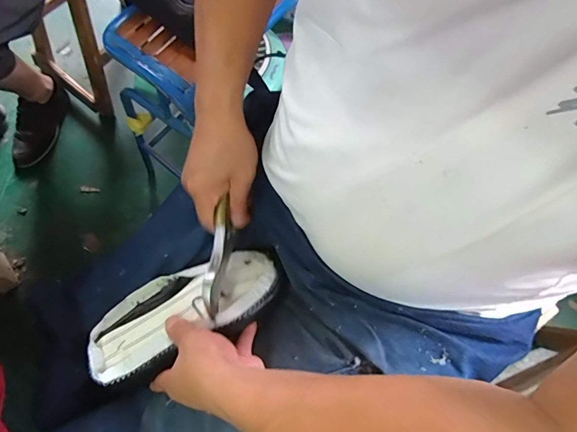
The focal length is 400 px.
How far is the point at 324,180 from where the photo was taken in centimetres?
31.0

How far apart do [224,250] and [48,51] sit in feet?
4.127

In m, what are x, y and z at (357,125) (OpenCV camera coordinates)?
(0.045, -0.060, 0.273)

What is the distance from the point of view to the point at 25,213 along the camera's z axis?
1.073 m

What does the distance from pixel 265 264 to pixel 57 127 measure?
3.433ft

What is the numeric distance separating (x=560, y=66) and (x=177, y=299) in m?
0.380

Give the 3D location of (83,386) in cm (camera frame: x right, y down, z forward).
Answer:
(-24.8, 20.7, 46.9)

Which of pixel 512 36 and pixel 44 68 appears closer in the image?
pixel 512 36

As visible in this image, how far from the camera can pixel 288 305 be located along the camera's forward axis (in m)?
0.436

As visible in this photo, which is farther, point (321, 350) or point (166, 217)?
point (166, 217)

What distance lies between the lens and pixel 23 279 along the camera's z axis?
0.999 m

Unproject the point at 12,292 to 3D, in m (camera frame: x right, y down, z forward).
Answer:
(-0.693, 0.192, 0.959)

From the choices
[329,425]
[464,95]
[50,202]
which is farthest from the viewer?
[50,202]

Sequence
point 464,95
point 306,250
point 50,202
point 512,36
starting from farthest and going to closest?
point 50,202, point 306,250, point 464,95, point 512,36

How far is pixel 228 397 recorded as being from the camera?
311 mm

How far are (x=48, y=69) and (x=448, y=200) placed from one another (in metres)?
1.433

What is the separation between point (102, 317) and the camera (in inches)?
16.86

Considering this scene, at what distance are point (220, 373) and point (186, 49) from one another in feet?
1.766

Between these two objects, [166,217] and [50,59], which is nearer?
[166,217]

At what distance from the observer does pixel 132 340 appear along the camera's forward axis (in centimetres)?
41.9

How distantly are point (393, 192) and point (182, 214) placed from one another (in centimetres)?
28.4

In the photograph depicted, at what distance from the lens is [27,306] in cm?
97.6

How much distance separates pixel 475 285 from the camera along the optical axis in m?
0.310
